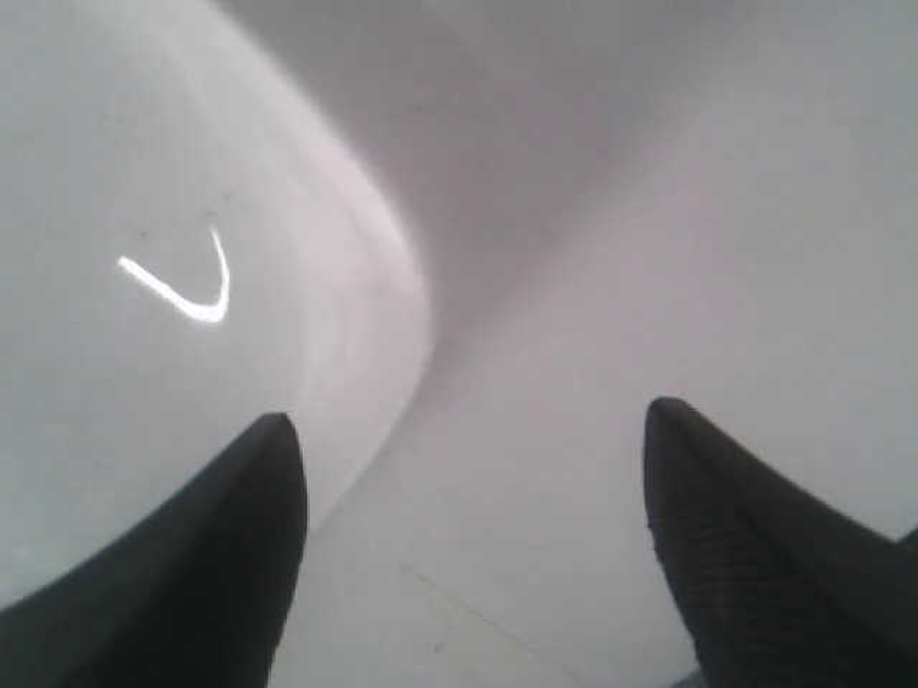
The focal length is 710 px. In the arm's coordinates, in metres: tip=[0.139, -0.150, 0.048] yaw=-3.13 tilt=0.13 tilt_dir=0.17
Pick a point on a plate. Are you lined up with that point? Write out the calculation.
Plate: pixel (142, 172)
Where the gripper would land: (482, 357)
Offset right in the picture ≈ -0.083 m
Offset up in the picture ≈ 0.041 m
Picture right, in the arm's axes = (cos(yaw), sin(yaw)) = (cos(-3.13), sin(-3.13)) = (-1.000, -0.012)
Picture up, in the arm's axes = (-sin(yaw), cos(yaw)) = (0.012, -1.000)
Move = offset right × picture right + offset up × picture up = -0.083 × (-1.000, -0.012) + 0.041 × (0.012, -1.000) = (0.083, -0.040) m
Goal = tip + move = (0.139, -0.150) + (0.083, -0.040) = (0.222, -0.190) m
Distance to move = √(0.083² + (-0.040)²) = 0.092 m
Lined up (within 0.02 m)? 0.092 ≥ 0.02, so no
